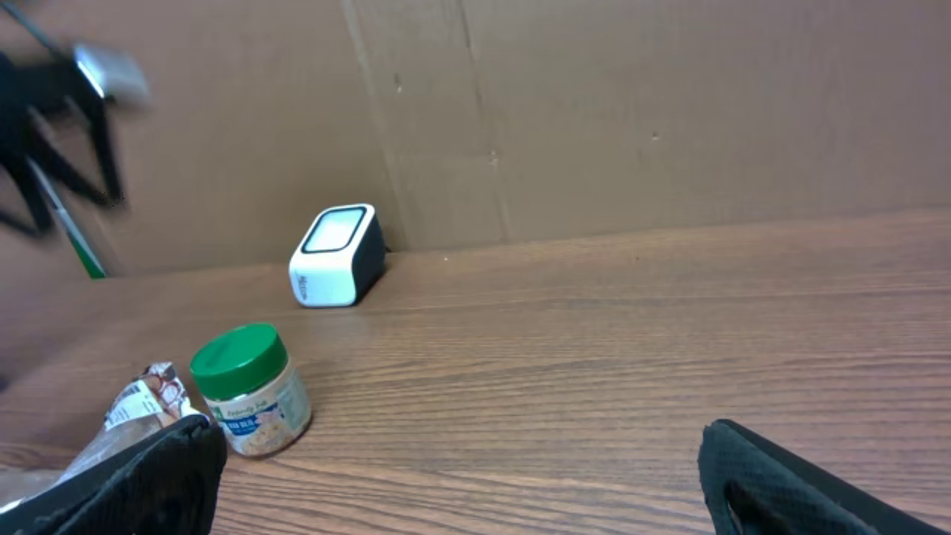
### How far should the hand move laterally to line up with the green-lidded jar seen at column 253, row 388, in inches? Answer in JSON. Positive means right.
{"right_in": -6.3}

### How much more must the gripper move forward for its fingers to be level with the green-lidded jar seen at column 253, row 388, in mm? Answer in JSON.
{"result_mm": 207}

